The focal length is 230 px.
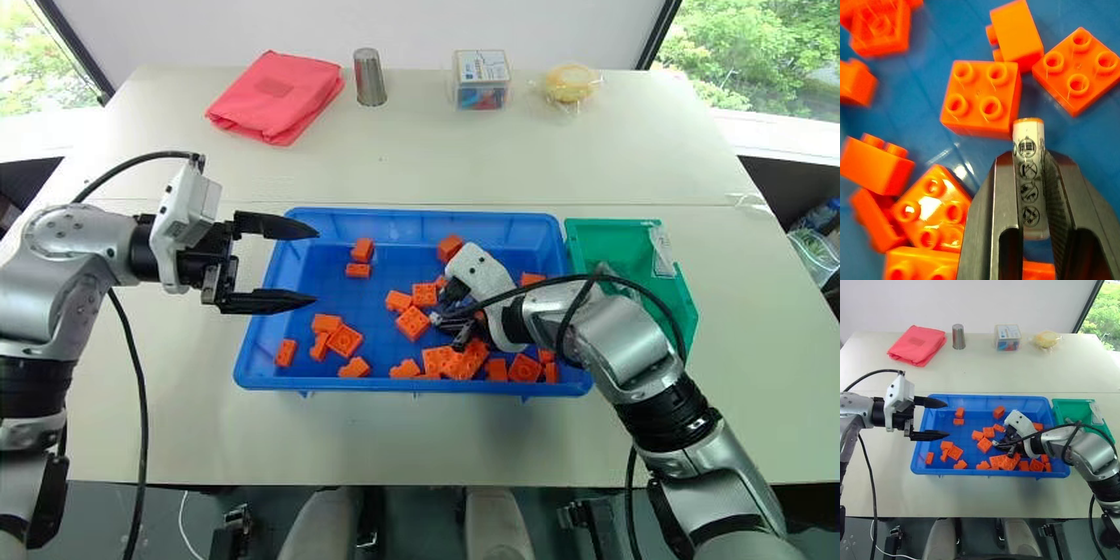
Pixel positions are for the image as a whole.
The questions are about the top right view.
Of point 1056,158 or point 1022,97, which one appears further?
point 1022,97

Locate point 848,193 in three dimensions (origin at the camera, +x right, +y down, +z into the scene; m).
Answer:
(-0.068, 0.028, 0.123)

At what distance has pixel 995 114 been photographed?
0.329 feet

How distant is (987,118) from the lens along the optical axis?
0.101m

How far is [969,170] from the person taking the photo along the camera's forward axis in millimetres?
117

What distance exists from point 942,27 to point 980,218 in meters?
0.127

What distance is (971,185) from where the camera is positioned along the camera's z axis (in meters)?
0.115

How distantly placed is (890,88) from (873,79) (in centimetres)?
1.2

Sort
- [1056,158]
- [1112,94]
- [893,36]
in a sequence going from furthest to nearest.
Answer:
[893,36] → [1112,94] → [1056,158]

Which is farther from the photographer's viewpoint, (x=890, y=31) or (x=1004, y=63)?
(x=890, y=31)

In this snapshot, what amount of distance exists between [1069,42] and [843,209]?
141mm

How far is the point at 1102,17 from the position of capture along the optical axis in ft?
0.397

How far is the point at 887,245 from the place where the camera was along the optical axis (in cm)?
10.1

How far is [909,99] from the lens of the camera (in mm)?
138

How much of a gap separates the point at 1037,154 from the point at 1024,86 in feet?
0.144

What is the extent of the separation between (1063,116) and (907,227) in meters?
0.090

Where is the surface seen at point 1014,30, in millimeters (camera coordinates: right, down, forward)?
(18, -56, 115)

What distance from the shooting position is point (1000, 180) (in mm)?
73

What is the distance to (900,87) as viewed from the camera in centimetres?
14.2

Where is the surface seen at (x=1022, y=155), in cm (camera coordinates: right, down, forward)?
(1.7, 0.7, 9.4)

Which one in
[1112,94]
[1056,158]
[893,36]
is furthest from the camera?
[893,36]

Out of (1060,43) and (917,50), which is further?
(917,50)

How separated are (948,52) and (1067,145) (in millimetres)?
88
